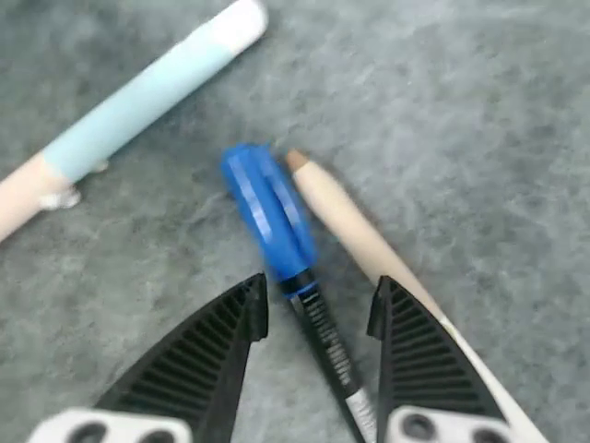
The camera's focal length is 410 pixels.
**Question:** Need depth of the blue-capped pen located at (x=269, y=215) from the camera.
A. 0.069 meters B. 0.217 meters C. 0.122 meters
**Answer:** C. 0.122 meters

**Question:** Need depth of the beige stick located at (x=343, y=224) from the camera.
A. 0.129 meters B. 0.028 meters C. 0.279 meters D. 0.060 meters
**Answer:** A. 0.129 meters

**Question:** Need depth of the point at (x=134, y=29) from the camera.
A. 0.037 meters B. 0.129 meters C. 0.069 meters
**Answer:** B. 0.129 meters

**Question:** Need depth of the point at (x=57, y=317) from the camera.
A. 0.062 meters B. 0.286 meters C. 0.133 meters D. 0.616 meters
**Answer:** C. 0.133 meters

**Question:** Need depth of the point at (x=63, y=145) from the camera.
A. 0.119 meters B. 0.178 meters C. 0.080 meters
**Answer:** A. 0.119 meters

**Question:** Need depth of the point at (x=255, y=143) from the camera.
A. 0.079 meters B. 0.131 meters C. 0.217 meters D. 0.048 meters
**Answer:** B. 0.131 meters

